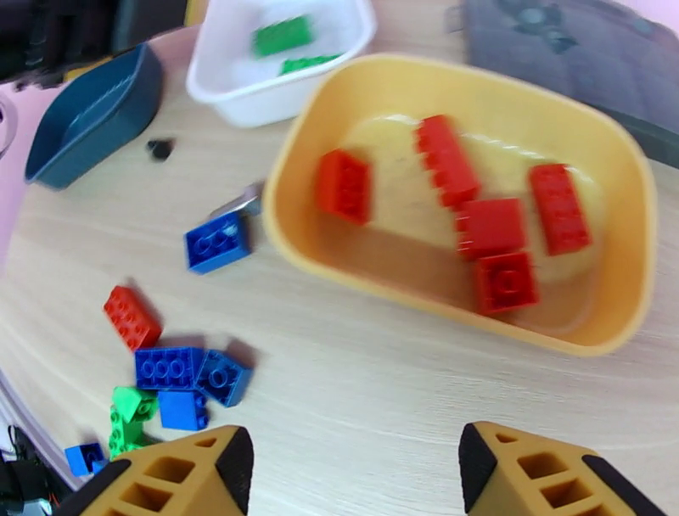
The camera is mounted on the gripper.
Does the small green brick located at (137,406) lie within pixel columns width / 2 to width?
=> no
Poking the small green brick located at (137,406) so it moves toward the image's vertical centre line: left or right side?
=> left
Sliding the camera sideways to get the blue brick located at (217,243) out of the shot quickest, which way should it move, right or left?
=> right
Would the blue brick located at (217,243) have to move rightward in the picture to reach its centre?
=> yes
